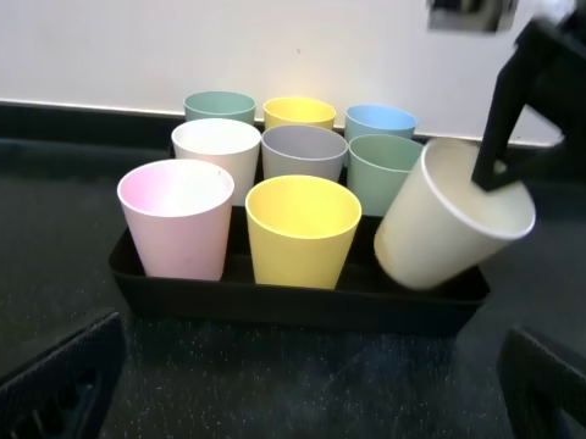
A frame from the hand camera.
Q: Find the depth of the cream cup @ (455, 212). (Unit: cm)
A: 22
Q: I want to know how far the cream cup @ (455, 212) is from the black tray @ (277, 299). (Unit: cm)
A: 12
Q: How far does the black tray @ (277, 299) lie from the point of view of this shot, in cm?
A: 26
Q: What's the depth to the spot at pixel (65, 50), in cm?
A: 43
Q: What depth would a depth sensor at the camera report for the spot at pixel (180, 49), in cm?
A: 43
